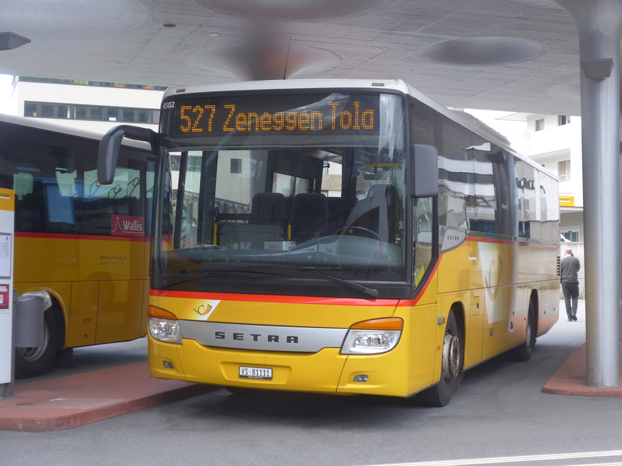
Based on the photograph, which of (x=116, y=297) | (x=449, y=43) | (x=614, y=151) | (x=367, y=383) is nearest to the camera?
(x=367, y=383)

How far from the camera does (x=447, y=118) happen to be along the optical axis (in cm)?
848

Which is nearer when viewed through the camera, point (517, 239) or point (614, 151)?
point (614, 151)

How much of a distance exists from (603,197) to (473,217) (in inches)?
66.2

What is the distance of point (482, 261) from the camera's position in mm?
9680

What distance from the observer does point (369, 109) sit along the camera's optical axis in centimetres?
697

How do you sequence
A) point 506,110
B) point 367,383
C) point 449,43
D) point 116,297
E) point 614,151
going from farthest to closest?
point 506,110, point 449,43, point 116,297, point 614,151, point 367,383

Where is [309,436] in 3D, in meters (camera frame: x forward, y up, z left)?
(6.90, -1.81, 0.02)

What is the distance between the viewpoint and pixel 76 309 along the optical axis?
10.9m

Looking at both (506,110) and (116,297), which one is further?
(506,110)

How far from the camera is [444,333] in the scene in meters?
8.01

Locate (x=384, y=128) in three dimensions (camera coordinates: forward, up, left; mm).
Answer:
(6922, 933, -656)

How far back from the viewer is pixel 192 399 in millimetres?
8820

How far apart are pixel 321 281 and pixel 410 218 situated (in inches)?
38.4

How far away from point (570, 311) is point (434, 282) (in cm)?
1684

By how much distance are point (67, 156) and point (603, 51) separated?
7243 mm

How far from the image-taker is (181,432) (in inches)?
276

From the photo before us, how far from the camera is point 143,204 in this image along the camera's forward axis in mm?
12133

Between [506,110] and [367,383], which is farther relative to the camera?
[506,110]

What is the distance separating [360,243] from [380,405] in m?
2.53

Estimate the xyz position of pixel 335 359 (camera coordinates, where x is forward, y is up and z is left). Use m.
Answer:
(6.75, -1.09, -0.21)

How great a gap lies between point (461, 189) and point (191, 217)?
10.4ft

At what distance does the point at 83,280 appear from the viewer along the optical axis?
1098 centimetres
